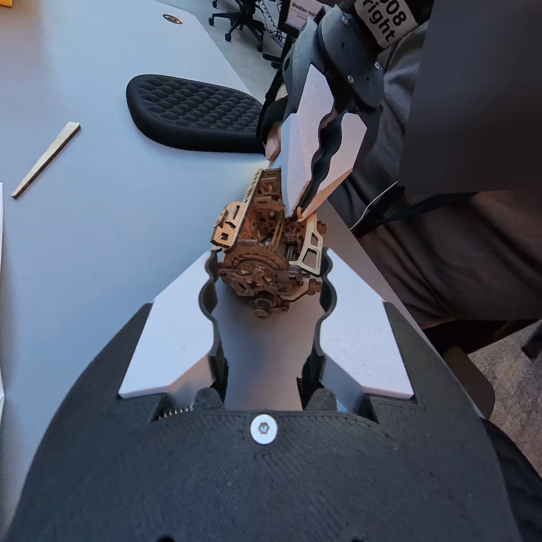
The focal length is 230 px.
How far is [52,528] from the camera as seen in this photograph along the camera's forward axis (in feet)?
0.126

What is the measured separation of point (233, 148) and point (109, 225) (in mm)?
173

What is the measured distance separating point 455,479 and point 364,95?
0.220 meters

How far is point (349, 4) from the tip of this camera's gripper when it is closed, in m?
0.190

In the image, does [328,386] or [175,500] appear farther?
[328,386]

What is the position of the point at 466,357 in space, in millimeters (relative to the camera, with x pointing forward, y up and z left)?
(397, -151, -340)

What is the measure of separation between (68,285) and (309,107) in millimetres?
195

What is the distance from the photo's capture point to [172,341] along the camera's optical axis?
7.5 cm

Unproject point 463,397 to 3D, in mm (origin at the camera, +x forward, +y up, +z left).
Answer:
(59, -33, -50)

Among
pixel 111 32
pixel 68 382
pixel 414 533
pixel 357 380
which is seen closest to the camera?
pixel 414 533

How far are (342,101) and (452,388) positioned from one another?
0.201 meters

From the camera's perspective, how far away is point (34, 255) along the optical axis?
14.9cm

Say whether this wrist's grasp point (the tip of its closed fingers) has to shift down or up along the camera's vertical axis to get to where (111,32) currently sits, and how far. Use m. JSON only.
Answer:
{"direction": "up", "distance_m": 0.339}

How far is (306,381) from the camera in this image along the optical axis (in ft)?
0.541

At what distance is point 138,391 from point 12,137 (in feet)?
0.860

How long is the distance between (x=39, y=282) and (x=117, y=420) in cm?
14.1

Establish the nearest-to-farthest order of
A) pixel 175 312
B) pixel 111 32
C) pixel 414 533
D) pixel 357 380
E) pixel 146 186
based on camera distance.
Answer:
pixel 414 533 < pixel 357 380 < pixel 175 312 < pixel 146 186 < pixel 111 32

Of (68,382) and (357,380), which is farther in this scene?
(68,382)

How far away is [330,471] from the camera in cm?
4.4

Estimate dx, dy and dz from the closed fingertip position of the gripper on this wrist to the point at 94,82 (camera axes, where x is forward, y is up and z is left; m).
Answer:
(0.110, 0.203, 0.203)

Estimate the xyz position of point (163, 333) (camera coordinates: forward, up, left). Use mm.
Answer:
(78, -21, 37)

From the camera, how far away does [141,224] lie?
7.38 inches

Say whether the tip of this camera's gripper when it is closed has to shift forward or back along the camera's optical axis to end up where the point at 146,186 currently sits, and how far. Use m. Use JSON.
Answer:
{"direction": "forward", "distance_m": 0.057}

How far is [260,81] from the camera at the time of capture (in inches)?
91.34

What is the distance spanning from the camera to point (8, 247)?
0.146 m

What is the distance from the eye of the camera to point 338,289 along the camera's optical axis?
0.321 ft

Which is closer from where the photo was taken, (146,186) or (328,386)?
(328,386)
